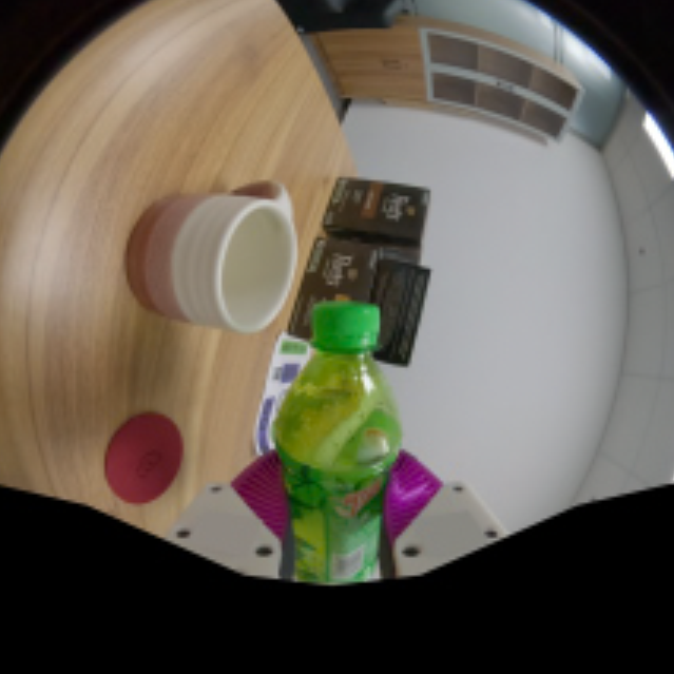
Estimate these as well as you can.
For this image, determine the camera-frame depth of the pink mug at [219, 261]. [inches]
approx. 4.2 in
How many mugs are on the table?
One mug
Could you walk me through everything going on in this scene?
A gripper with purple, ridged fingers is holding a green plastic bottle near a wooden table. On the table are a pink and white mug, a round red disc, some dark boxes and a white package with coloured markings. Beyond the table there is a pale floor and a wooden cabinet with a shelf-like grid.
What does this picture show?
It shows a gripper holding a green drink bottle beside a wooden table with a mug, a red disc and some packages on it.
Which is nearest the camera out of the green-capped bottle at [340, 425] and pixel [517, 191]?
the green-capped bottle at [340, 425]
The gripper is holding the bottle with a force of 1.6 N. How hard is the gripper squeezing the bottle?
1.6 N
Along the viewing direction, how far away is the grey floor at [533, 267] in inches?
approx. 50.9 in
